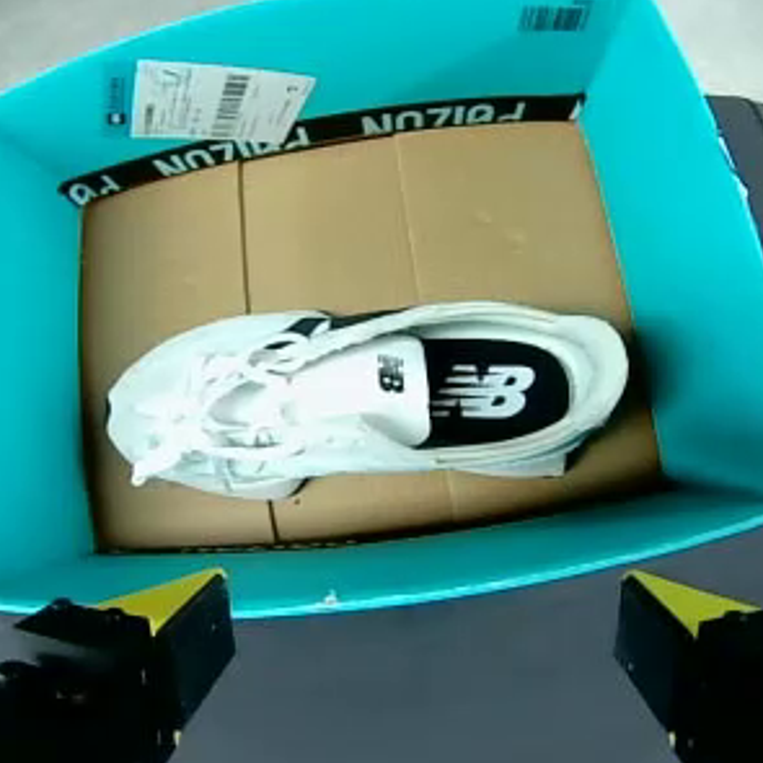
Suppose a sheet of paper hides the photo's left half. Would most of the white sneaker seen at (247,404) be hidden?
yes
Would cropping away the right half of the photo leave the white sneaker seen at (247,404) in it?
yes
